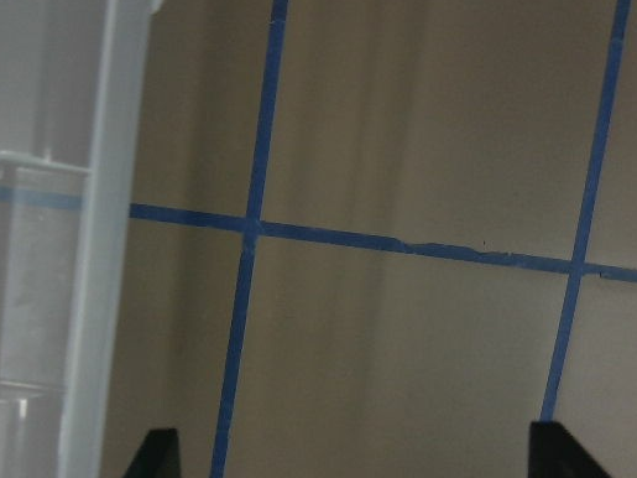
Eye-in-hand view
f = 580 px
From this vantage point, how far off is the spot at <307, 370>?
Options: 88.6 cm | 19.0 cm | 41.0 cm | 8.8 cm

41.0 cm

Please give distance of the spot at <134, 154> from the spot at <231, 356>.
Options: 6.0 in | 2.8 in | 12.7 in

6.0 in

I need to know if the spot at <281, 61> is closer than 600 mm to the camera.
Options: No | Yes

Yes

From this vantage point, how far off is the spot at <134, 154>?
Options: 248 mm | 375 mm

375 mm

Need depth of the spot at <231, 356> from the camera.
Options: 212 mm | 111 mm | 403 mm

403 mm

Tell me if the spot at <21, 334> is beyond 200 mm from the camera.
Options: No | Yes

Yes

